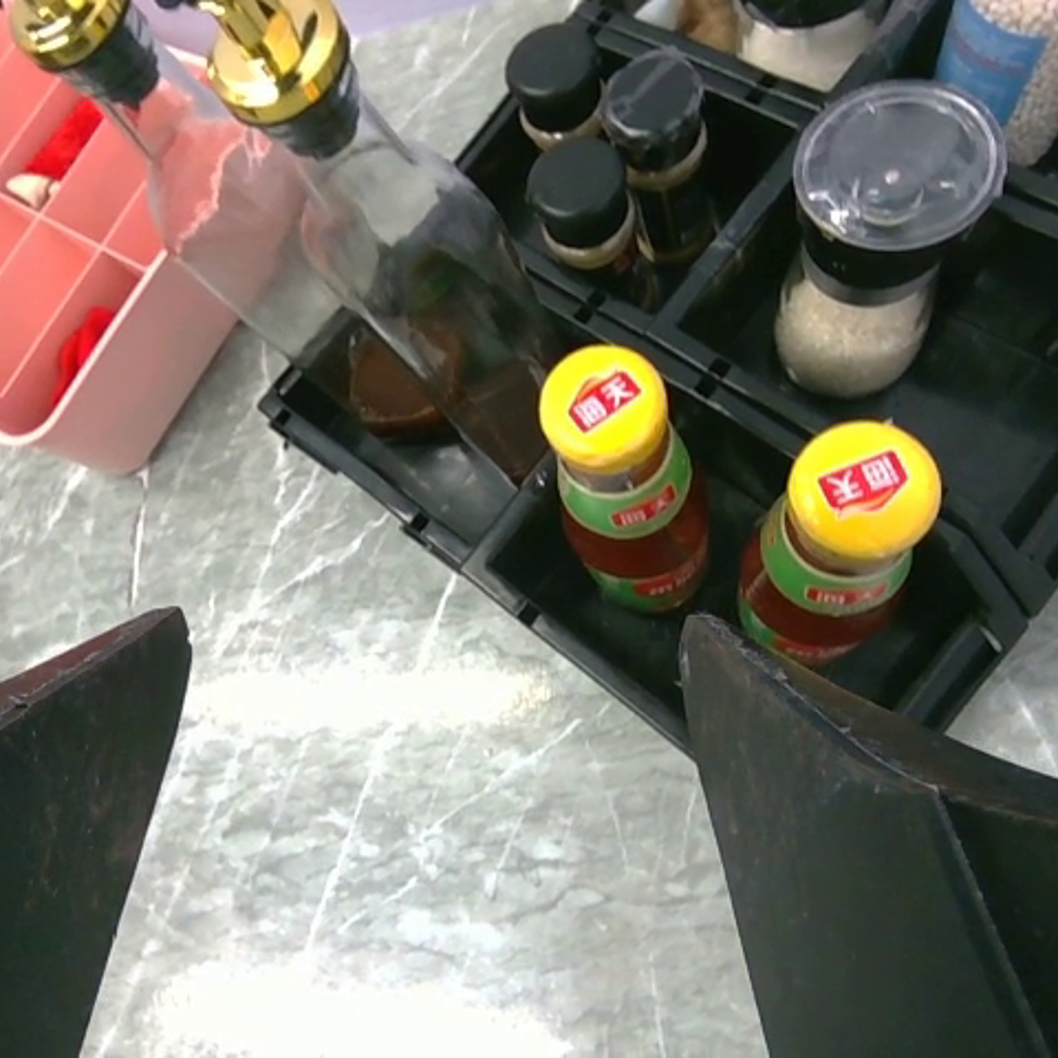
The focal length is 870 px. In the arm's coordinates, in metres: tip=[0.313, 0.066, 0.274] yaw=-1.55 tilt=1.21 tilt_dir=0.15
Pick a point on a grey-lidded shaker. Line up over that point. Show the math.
Grey-lidded shaker: pixel (884, 232)
Going straight down, the gripper lands at: (646, 738)
Gap right in the image ~ 0.104 m
Gap up in the image ~ 0.147 m
Image right, in the arm's axes = (cos(yaw), sin(yaw)) = (cos(-1.55), sin(-1.55)) = (0.021, -1.000)
Image up, in the arm's axes = (-sin(yaw), cos(yaw)) = (1.000, 0.021)
Move = gap right * image right + gap up * image up = 0.104 * (0.021, -1.000) + 0.147 * (1.000, 0.021) = (0.149, -0.101) m
New position = tip + move = (0.313, 0.066) + (0.149, -0.101) = (0.462, -0.035) m
Distance to move = sqrt(0.149**2 + (-0.101)**2) = 0.180 m
Lined up before moving (within 0.02 m)? 0.180 >= 0.02, so no
